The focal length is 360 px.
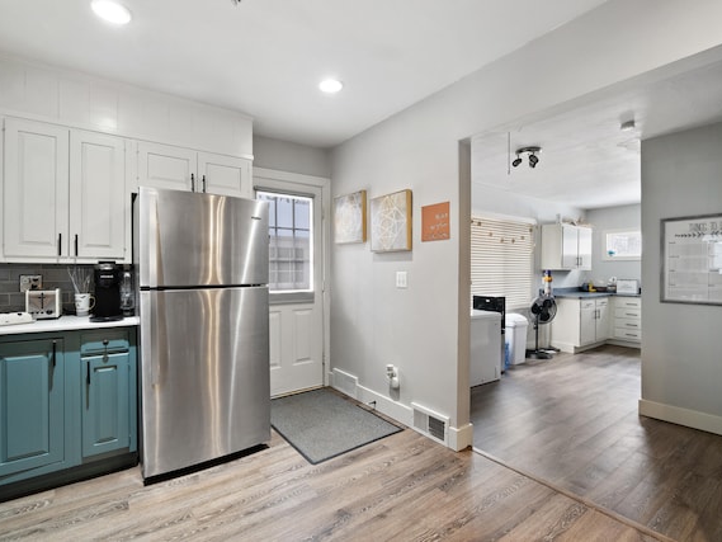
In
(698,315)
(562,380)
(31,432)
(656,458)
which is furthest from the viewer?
(562,380)

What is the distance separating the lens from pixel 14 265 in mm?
2438

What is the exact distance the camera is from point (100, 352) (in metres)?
2.19

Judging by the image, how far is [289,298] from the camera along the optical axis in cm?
371

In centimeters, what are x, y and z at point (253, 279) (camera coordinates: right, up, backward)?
(-75, -6, -251)

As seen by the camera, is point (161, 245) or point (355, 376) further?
point (355, 376)

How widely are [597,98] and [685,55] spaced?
382 mm

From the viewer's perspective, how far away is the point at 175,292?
221 centimetres

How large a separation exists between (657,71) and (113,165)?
10.4ft

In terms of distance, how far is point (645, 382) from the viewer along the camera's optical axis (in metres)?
3.34

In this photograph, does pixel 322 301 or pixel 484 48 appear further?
pixel 322 301

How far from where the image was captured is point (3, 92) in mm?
2200

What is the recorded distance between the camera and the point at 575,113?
9.64ft

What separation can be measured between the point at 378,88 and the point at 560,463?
2881mm

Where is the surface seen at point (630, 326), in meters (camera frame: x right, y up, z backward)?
(4.48, -0.93, -6.16)

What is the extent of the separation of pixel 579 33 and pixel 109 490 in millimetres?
3598

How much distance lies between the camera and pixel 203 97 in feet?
8.98

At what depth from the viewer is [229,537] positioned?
1.74 m

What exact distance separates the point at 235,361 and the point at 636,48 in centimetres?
276

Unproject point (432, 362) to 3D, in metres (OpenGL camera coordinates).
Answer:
(0.54, -0.70, -2.78)

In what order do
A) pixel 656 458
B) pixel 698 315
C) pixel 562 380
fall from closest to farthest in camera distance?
pixel 656 458 < pixel 698 315 < pixel 562 380

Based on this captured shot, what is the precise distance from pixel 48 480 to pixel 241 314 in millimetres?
1427

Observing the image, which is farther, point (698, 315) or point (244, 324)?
point (698, 315)
